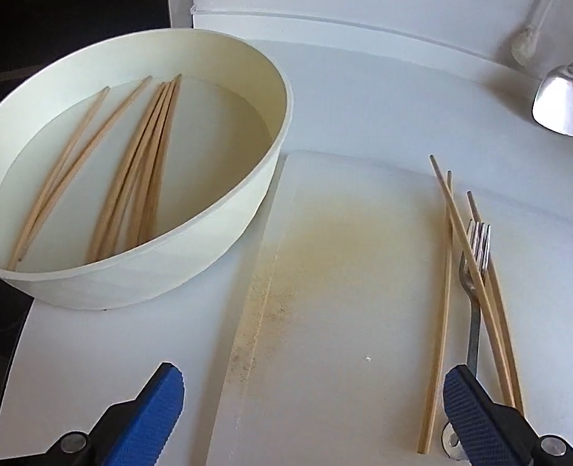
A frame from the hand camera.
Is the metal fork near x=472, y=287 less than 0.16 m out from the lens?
No
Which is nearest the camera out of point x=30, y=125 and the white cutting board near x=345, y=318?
The white cutting board near x=345, y=318 is the nearer one.
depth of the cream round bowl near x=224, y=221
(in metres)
Close to 0.212 m.
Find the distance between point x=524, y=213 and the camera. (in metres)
Roughly 0.300 m from the viewpoint.
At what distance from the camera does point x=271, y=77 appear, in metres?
0.291 m from the camera.
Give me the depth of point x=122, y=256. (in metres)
About 0.175 m from the camera.
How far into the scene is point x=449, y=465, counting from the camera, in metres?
Point x=449, y=465 sits about 0.176 m away.
